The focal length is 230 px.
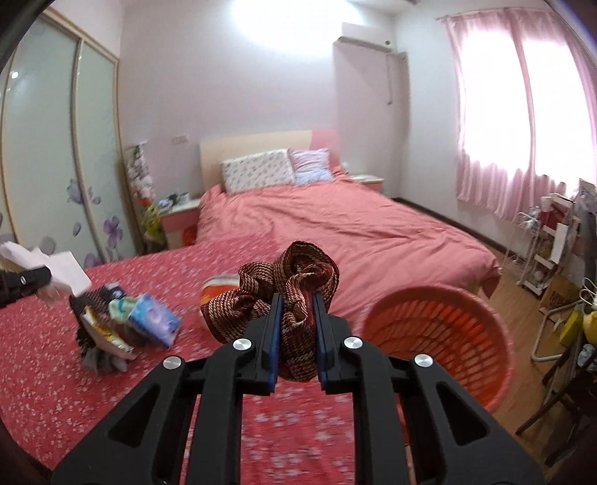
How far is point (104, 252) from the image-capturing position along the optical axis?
128.6cm

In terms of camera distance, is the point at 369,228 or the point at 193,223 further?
the point at 193,223

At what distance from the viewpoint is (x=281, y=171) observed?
211.4 cm

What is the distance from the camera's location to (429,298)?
0.363 metres

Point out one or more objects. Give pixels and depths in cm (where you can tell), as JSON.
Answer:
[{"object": "blue packet", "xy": [155, 318], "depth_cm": 24.9}, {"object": "orange packet", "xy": [218, 287]}, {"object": "pink-covered bed", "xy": [335, 216], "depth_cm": 140.3}, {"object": "pink curtains", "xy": [522, 111]}, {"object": "paper", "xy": [60, 270]}, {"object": "bunched brown-and-red woven cloth", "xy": [283, 283], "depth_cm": 12.5}]

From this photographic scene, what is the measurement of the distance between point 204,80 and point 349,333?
2511 millimetres

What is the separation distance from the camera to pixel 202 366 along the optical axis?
7.0 cm

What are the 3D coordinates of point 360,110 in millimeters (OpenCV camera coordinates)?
(730, -1595, 2376)

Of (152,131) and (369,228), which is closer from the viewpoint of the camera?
(369,228)

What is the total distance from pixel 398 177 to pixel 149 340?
129.39 inches

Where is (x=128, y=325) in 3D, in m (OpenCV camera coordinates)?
(-0.252, 0.122, 0.252)

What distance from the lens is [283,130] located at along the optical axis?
2201mm

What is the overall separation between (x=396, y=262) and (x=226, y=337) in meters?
0.863

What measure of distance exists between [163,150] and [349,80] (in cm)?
221.2

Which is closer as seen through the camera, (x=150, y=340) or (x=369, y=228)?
(x=150, y=340)

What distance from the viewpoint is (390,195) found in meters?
3.006

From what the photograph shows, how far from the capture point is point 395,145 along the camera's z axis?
271.1cm

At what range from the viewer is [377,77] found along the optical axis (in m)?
2.248
